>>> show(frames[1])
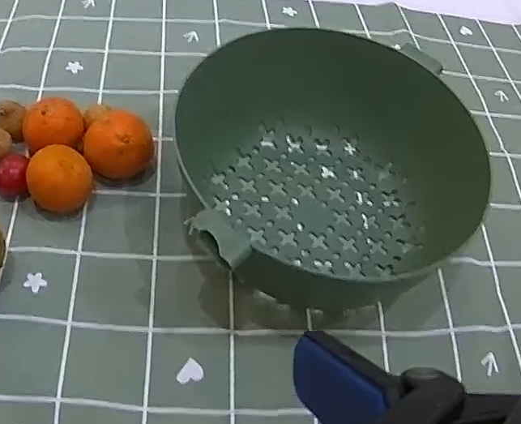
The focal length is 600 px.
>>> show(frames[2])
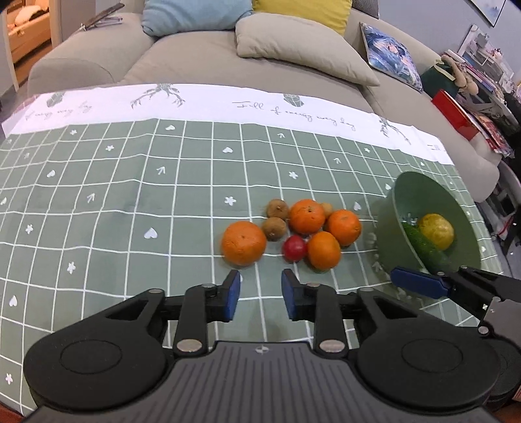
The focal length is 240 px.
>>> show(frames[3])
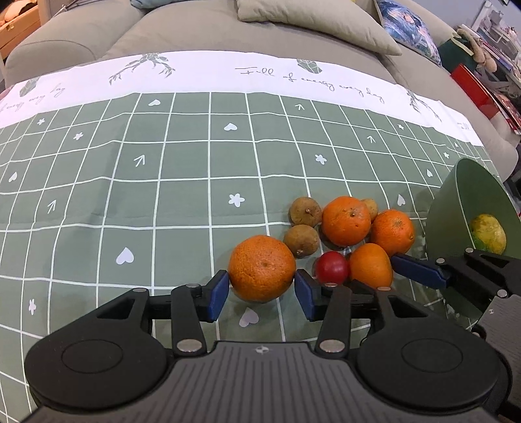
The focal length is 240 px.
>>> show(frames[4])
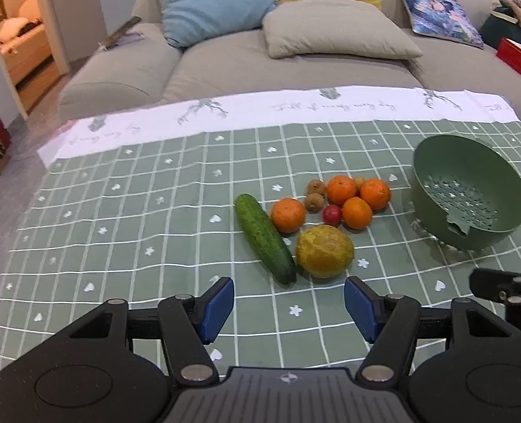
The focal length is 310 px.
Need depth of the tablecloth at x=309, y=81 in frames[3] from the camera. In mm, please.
Looks like 341mm.

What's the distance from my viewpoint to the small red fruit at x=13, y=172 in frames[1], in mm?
Somewhere near 367mm.

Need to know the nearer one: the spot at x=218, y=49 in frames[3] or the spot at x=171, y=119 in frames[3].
I'd say the spot at x=171, y=119 in frames[3].

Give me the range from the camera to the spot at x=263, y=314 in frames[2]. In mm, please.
Somewhere near 232mm.

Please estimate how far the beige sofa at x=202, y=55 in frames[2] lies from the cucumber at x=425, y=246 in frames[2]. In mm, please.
Just about 668mm.

